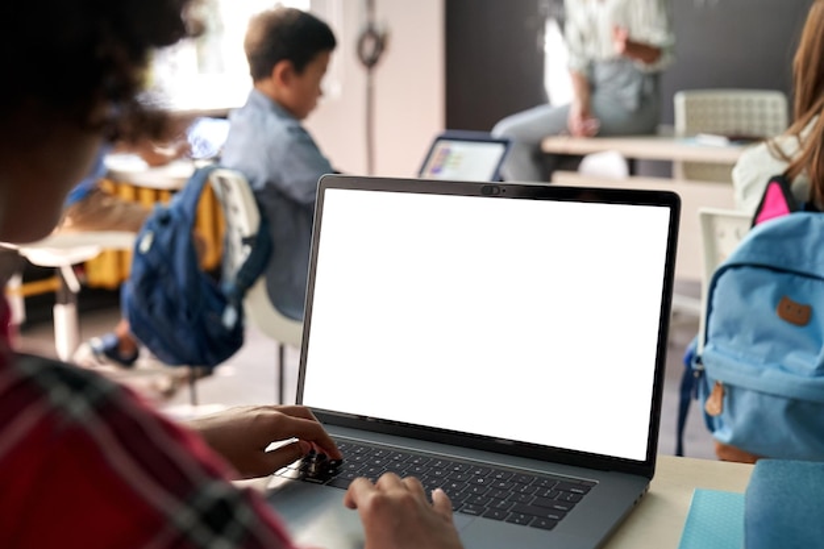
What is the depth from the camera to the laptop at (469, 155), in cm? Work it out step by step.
Opposite edges: (427, 153), (505, 157)
True span parallel to the image plane ≈ 20.5 cm
Span in pixels = √((505 − 427)² + (157 − 153)²) = 78 px
Focal length ≈ 1060 px
Depth = focal length × true span ÷ span in pixels = 1060 × 20.5 ÷ 78 = 278.6 cm
